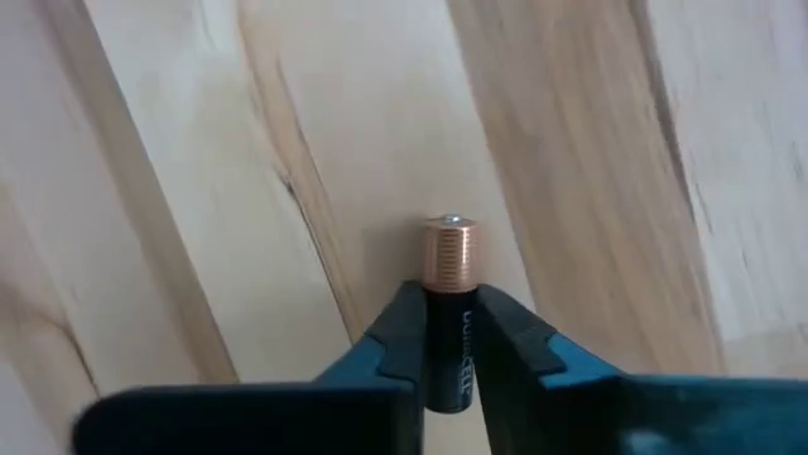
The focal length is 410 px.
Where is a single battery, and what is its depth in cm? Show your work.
Position in the image: (447, 272)
Edges: (450, 215), (450, 412)
Span in the image = 412 − 215 = 197 px
Physical span ≈ 4.6 cm
Depth = focal length × physical span / span in the image = 410 × 4.6 / 197 = 9.6 cm
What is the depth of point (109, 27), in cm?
8.9
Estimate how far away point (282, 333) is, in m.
0.100
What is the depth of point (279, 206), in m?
0.094
